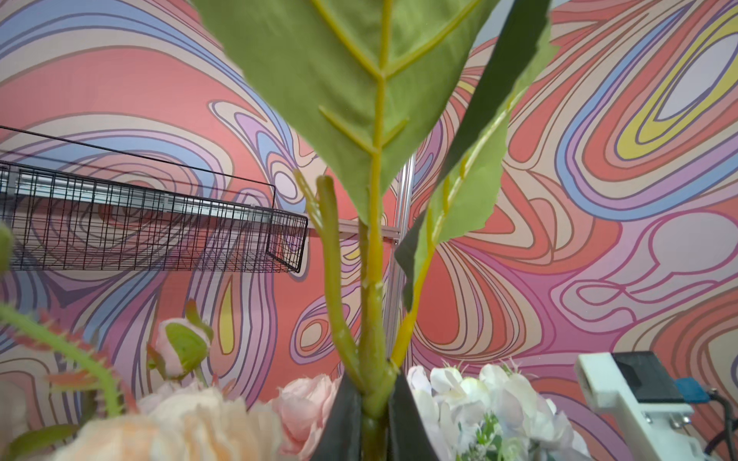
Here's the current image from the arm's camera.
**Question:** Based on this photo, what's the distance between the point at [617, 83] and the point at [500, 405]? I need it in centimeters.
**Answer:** 59.6 cm.

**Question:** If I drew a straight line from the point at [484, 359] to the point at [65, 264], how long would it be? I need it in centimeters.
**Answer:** 79.1 cm.

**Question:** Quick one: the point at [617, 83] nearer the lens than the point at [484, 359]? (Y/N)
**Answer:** Y.

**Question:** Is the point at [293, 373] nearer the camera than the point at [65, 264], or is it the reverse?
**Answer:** The point at [65, 264].

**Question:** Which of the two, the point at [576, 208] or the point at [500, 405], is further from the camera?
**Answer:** The point at [576, 208].

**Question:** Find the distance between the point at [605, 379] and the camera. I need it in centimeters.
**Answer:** 18.0 cm.

